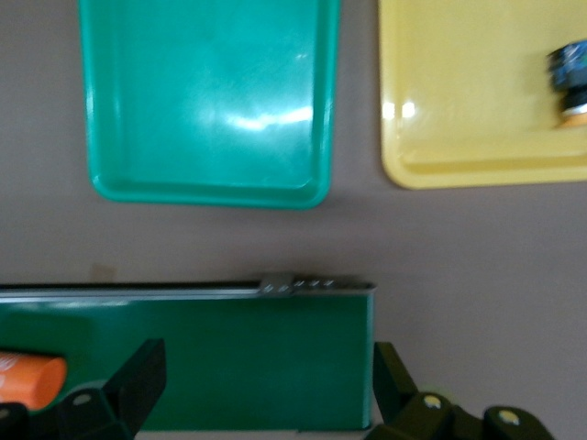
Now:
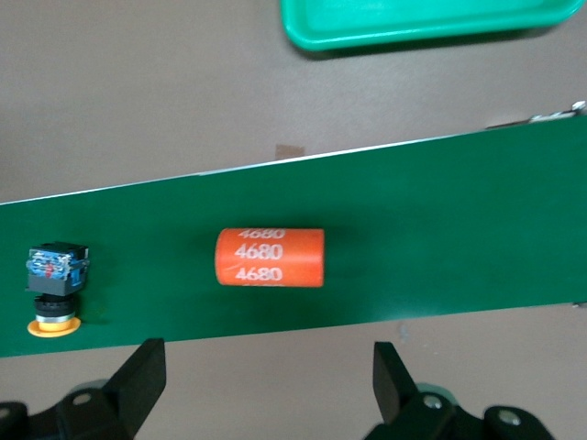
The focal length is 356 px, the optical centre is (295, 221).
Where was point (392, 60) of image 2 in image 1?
[188, 211]
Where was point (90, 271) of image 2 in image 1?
out of view
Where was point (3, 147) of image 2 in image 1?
out of view
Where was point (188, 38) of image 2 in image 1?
[19, 167]
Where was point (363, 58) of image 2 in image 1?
[165, 206]
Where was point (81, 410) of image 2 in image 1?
on the gripper
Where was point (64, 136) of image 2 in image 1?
out of view
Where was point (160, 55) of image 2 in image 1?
out of view
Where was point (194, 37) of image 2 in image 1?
[25, 167]
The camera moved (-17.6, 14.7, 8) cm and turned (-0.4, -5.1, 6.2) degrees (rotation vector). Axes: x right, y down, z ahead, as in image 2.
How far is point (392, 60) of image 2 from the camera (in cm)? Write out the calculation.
Match in image 1: (188, 211)
Lens distortion: small
Corrected for the turn = (188, 211) rotated by (0.4, 5.1, -6.2) degrees = (221, 218)
Parallax in x = 221 − 392 = -171 px
Pixels from centre = 221 − 295 = -74 px
Depth = (focal length × move right − pixels from centre × move ahead) ÷ parallax = (356 × (-17.6) − (-74) × 8) ÷ (-171) = (-6265.6 − (-592)) ÷ (-171) = -5673.6 ÷ (-171) = 33.2 cm
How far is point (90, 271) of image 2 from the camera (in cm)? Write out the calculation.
Match in image 1: out of view, so can't triangulate
Depth ≈ 32.2 cm
